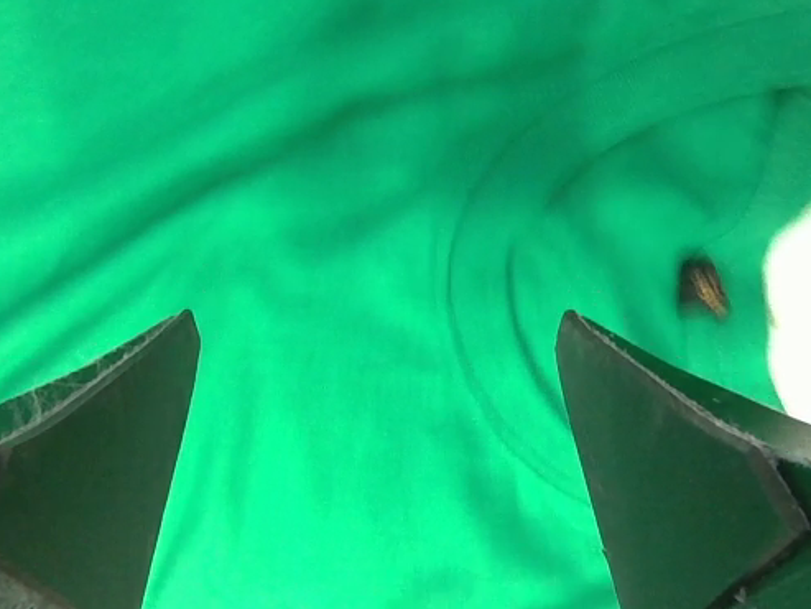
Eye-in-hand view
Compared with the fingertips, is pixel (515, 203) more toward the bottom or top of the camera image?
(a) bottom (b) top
(b) top

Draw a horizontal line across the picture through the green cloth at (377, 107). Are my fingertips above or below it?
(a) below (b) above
(a) below

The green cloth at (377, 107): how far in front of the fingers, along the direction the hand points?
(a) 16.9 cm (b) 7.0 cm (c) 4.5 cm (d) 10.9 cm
(b) 7.0 cm

